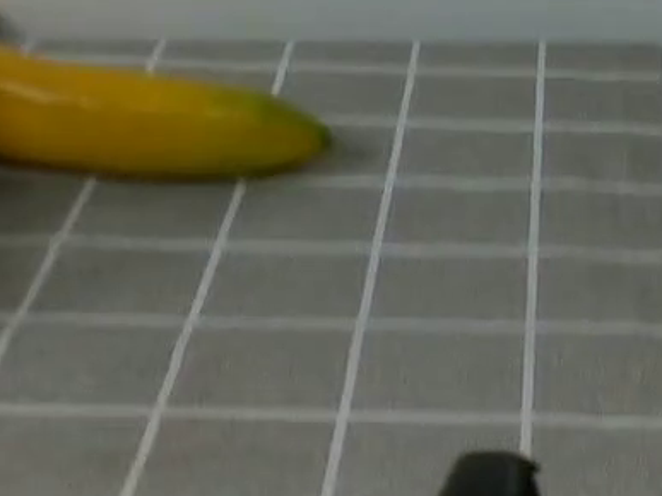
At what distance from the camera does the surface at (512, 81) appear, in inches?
About 21.5 in.
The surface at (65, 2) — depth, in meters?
About 0.604 m.
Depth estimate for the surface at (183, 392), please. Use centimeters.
About 41.4 cm.
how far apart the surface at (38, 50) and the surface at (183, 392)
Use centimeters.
About 22.8 cm.
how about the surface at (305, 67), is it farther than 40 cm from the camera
Yes.
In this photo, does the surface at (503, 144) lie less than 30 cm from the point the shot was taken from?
No.
